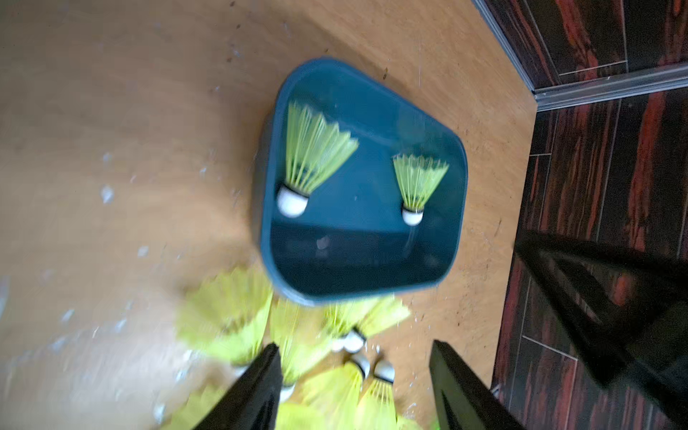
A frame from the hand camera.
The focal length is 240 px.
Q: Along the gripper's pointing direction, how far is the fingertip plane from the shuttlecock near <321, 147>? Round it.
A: About 0.13 metres along the axis.
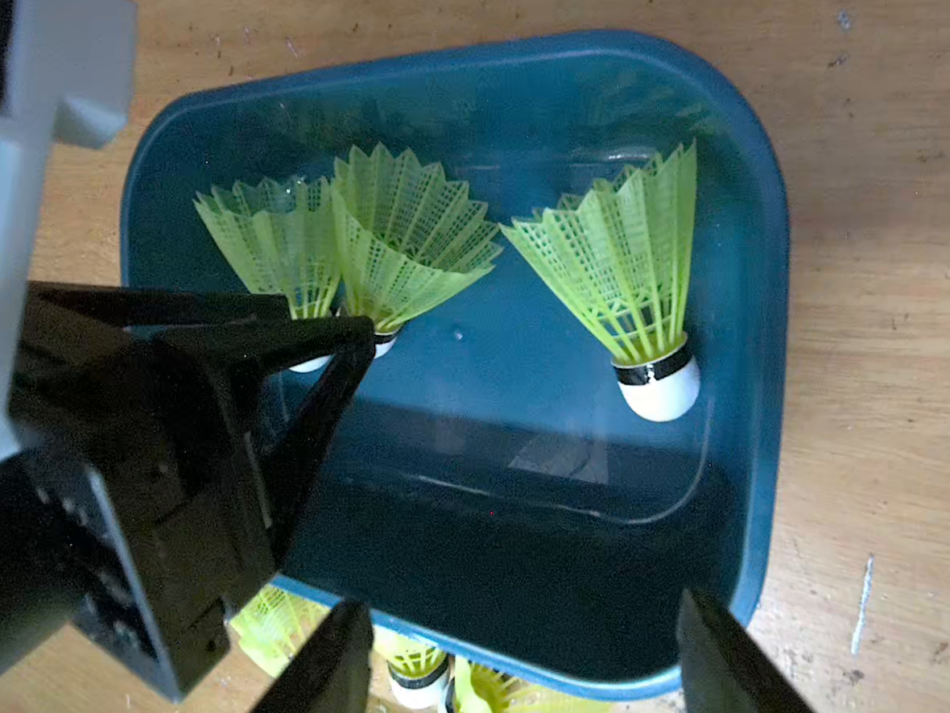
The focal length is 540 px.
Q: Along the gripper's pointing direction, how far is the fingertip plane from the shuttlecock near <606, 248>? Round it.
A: About 0.08 metres along the axis.
